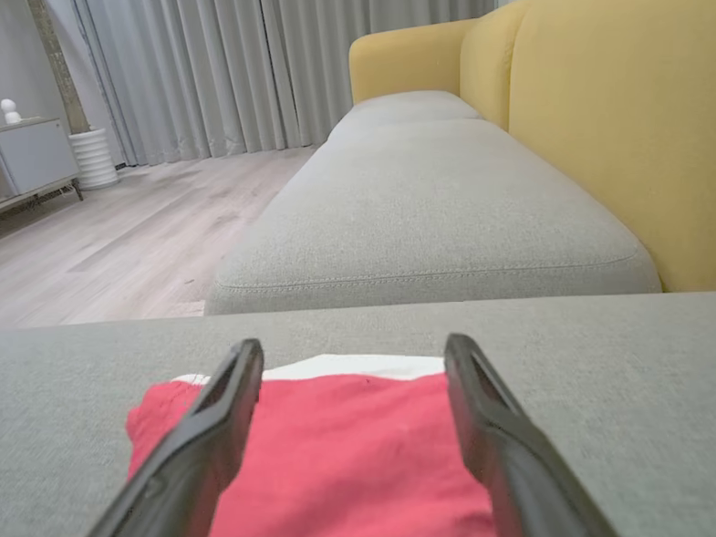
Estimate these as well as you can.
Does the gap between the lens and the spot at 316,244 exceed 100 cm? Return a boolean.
false
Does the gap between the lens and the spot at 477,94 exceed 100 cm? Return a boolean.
true
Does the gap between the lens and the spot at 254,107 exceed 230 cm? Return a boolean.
true
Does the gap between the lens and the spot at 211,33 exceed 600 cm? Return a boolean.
false
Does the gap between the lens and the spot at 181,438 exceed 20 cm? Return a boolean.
false
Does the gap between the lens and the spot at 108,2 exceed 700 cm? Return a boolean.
false
